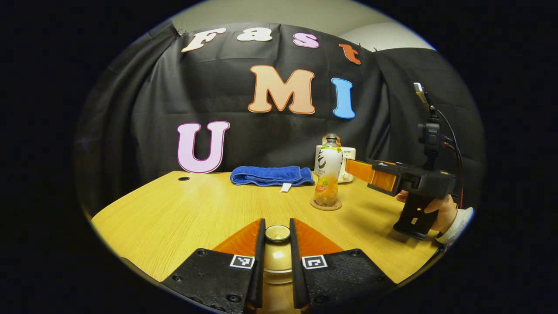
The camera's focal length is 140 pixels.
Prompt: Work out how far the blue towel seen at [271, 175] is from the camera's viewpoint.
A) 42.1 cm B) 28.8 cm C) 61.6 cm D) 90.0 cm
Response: C

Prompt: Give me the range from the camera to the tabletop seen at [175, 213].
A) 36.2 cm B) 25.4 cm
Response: B

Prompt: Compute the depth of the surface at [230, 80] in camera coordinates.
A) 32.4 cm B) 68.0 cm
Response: B

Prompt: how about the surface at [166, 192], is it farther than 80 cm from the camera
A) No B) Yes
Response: A

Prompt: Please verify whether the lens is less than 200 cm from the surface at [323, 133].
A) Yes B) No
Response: A

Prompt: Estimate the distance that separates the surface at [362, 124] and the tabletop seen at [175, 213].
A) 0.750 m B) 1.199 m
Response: B

